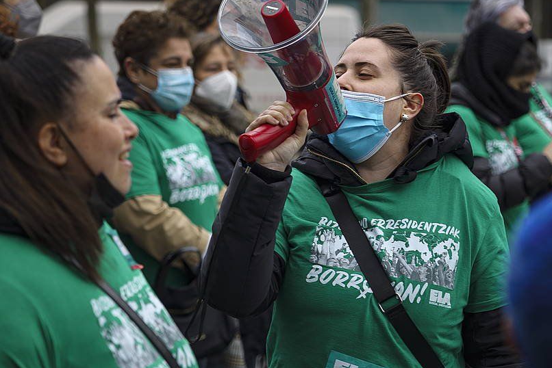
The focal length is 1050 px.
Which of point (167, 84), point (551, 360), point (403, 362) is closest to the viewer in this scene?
point (551, 360)

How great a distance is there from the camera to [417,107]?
3196mm

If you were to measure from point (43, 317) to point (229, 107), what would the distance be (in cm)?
341

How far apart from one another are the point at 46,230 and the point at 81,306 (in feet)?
0.52

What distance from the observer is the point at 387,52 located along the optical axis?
3184 mm

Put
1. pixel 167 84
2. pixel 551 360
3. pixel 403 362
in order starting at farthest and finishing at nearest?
pixel 167 84, pixel 403 362, pixel 551 360

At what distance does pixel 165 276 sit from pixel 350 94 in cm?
139

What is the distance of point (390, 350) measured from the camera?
110 inches

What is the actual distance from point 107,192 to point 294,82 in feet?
2.26

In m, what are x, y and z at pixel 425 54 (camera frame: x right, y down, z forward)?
(0.47, -0.41, 3.31)

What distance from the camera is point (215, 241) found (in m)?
2.67

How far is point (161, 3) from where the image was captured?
13.3 meters

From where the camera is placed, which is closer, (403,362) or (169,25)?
(403,362)

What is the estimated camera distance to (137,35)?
467 cm

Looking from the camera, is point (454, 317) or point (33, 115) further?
point (454, 317)

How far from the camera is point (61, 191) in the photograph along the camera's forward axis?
2.09 meters

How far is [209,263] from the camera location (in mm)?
2698

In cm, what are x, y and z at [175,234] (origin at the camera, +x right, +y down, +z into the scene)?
(-40, 20, 424)

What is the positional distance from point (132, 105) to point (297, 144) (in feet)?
6.38

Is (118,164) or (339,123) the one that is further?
(339,123)

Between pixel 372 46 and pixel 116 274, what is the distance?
4.28 ft

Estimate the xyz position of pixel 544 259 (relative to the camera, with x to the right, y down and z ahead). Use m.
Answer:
(0.35, 0.10, 1.36)

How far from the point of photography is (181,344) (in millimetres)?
2323
